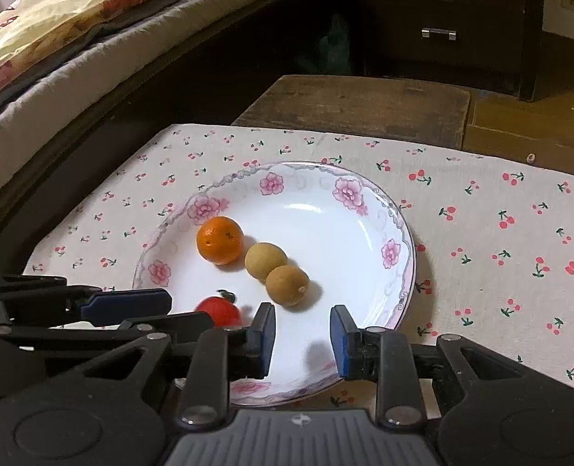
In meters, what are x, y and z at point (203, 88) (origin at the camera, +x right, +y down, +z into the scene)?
(-0.137, -0.233, 0.516)

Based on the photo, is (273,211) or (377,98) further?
(377,98)

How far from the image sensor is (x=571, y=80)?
0.775m

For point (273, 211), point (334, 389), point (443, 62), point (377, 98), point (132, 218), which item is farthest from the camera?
point (443, 62)

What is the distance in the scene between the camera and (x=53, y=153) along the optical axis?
1.102ft

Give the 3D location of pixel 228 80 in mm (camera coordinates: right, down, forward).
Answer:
(-103, -268, 563)

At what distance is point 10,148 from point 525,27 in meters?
1.032

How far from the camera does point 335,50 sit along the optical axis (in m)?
0.848

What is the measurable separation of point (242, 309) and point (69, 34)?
0.405 m

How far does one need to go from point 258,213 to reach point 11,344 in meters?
0.208

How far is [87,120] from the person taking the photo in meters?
0.365

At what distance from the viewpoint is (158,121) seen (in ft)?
1.480

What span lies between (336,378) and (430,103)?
13.47 inches

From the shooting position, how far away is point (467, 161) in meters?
0.265

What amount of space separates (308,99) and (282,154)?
0.134m

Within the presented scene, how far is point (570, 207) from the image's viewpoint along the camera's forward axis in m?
0.209

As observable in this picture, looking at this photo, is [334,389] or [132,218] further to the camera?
[132,218]

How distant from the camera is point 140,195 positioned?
1.146ft

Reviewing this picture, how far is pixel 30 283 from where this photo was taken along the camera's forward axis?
0.496ft

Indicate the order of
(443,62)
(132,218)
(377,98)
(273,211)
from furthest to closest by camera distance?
(443,62) > (377,98) > (132,218) > (273,211)

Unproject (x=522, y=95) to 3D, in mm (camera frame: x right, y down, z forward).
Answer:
(642, -381, 738)

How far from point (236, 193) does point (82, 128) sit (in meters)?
0.249

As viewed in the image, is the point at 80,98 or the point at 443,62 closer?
the point at 80,98
